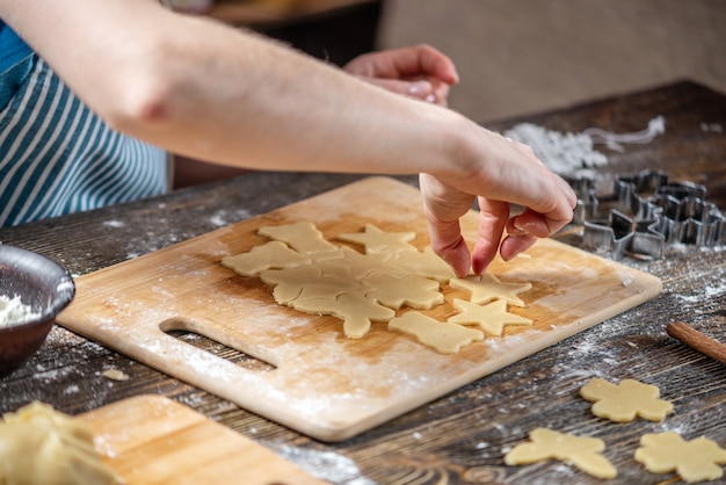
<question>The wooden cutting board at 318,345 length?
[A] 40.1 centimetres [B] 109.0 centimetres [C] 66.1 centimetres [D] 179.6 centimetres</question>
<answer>[A] 40.1 centimetres</answer>
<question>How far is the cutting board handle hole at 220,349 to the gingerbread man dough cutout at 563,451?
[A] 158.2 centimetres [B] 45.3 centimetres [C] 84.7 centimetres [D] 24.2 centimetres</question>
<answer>[D] 24.2 centimetres</answer>
